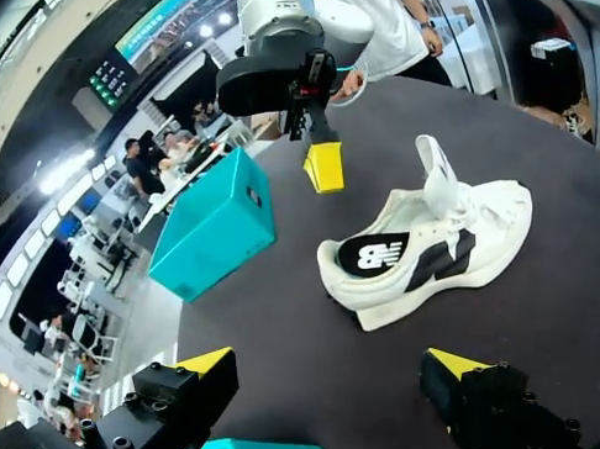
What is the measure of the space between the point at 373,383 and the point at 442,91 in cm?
76.7

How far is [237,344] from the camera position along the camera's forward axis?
422 millimetres

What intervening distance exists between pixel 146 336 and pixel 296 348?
118.25 inches

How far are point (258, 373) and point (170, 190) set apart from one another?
7.971 feet

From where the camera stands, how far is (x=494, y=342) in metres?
0.199

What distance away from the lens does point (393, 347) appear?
270 mm

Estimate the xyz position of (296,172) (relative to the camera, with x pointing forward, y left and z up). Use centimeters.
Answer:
(73.8, 1.1, 15.0)

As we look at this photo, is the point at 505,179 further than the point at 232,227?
No

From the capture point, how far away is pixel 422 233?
23.6 centimetres

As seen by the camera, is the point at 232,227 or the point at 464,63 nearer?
the point at 232,227

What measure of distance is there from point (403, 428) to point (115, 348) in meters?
4.418

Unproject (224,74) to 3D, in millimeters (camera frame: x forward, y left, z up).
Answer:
(211, 75, 142)

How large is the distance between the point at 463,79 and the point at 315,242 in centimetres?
207.2

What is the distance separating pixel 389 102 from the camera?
74.3 centimetres

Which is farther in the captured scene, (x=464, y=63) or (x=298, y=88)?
(x=464, y=63)

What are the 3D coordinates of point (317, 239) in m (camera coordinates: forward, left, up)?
(0.483, -0.033, -0.029)

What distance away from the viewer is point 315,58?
0.180 m

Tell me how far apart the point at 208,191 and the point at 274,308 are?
0.560m

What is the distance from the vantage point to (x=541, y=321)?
0.174m

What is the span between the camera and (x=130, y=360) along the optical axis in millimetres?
2405

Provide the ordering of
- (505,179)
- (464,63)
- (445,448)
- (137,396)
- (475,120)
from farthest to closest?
(464,63), (475,120), (505,179), (445,448), (137,396)

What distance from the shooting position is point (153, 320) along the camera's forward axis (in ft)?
8.473

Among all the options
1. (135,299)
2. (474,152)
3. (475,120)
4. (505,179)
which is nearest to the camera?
(505,179)
